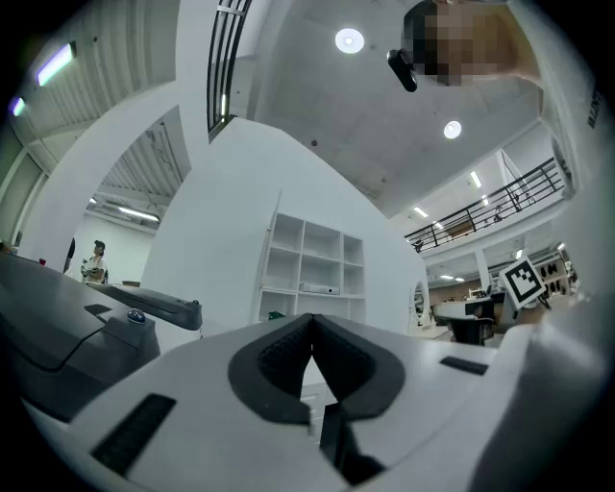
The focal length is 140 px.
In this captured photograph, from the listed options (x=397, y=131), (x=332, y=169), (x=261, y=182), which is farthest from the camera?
(x=397, y=131)

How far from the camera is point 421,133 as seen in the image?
10.490 feet

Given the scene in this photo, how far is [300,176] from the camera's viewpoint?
182.4cm

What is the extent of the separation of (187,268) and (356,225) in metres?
1.974

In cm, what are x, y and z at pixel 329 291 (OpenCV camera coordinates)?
(16.6, 39.5, 118.2)

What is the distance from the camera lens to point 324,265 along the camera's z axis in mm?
1484

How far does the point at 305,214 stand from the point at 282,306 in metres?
1.009

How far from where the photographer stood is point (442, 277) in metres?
5.045

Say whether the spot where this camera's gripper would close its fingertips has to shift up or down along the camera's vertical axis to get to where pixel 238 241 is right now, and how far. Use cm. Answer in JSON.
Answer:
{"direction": "up", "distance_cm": 8.1}

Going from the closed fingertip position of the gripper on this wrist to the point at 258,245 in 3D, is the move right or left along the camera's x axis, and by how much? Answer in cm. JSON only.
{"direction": "left", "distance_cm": 48.1}

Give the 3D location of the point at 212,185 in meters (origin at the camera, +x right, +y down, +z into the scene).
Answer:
(-1.005, -0.614, 1.294)

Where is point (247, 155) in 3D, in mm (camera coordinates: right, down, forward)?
(-782, -1133, 1588)

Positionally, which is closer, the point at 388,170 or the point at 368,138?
the point at 368,138

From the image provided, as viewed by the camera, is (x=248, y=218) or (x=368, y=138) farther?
(x=368, y=138)

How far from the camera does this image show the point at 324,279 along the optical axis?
4.839 feet

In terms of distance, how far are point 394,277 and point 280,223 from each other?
5.972 ft

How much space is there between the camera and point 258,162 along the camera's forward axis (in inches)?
63.92

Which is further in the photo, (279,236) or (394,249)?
(394,249)

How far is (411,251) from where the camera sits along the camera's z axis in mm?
2429

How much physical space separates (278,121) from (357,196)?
395.6 cm

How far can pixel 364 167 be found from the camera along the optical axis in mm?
4965

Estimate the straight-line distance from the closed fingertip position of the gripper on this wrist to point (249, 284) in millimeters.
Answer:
1226

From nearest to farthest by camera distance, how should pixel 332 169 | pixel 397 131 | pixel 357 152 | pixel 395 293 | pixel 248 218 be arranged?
pixel 248 218
pixel 395 293
pixel 332 169
pixel 397 131
pixel 357 152

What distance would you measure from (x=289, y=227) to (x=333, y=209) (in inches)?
29.30

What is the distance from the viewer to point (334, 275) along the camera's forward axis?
135.9 cm

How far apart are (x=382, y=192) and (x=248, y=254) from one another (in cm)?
637.5

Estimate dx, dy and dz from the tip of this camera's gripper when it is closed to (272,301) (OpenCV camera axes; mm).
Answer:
(-330, 440, 1089)
